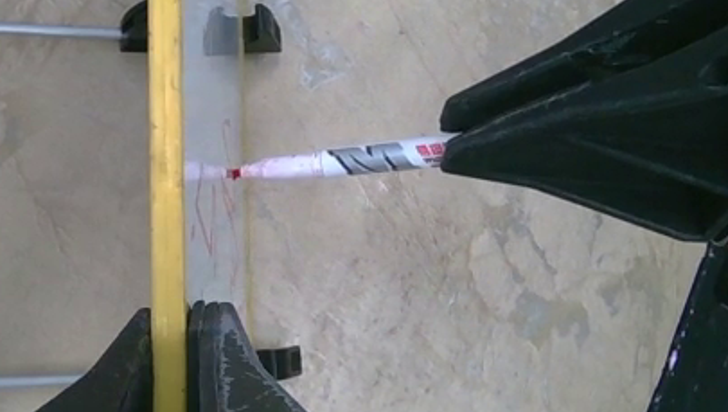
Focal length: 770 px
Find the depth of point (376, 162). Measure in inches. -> 10.1 inches
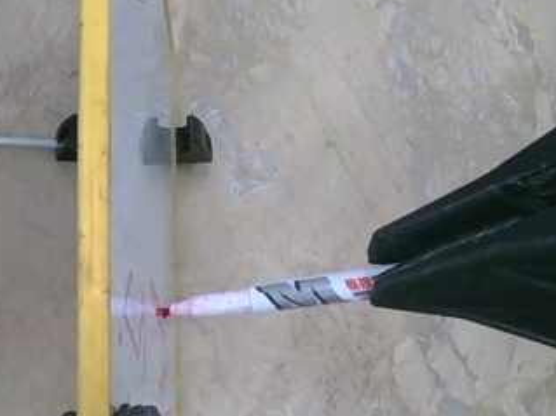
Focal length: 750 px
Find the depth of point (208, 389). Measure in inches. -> 13.8 inches
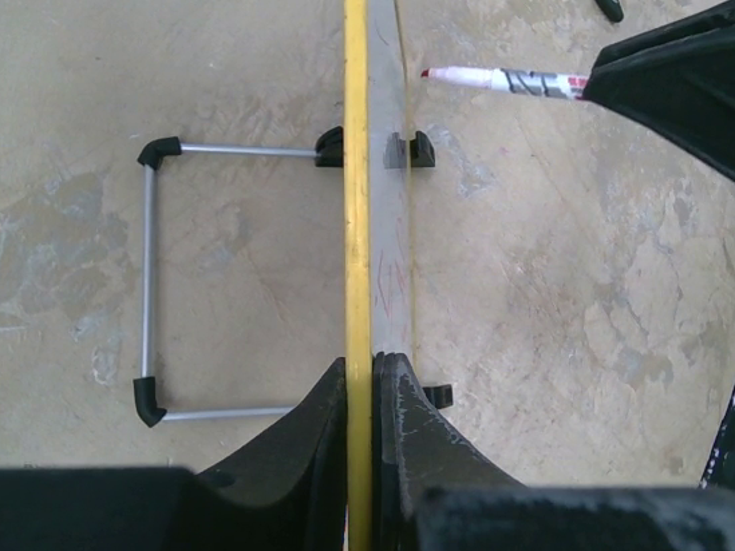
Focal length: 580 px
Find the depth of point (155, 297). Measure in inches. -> 12.8 inches
